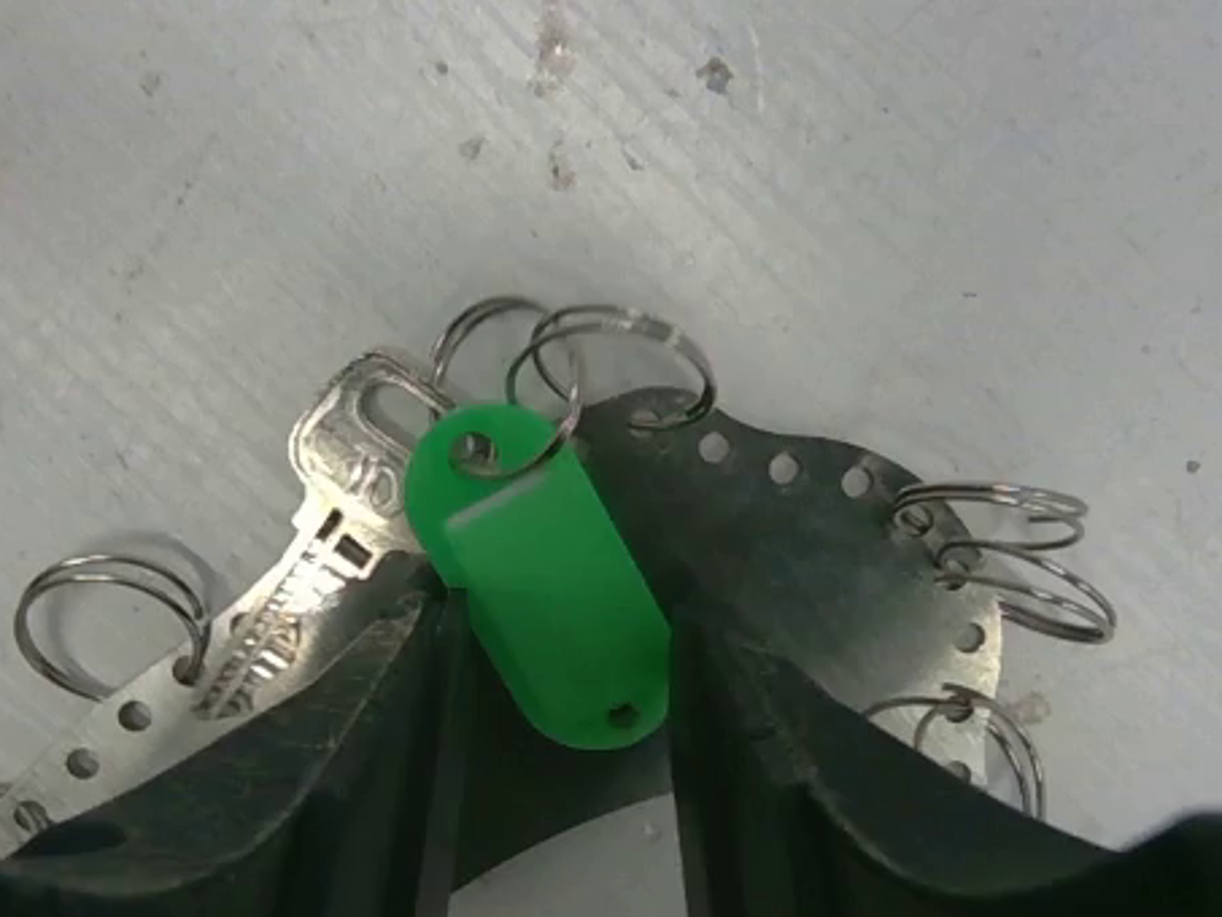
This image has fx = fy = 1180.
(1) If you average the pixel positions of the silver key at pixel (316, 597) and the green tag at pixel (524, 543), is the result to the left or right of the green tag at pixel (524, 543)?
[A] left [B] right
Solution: [A] left
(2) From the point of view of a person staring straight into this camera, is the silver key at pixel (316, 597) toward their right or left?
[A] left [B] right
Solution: [B] right
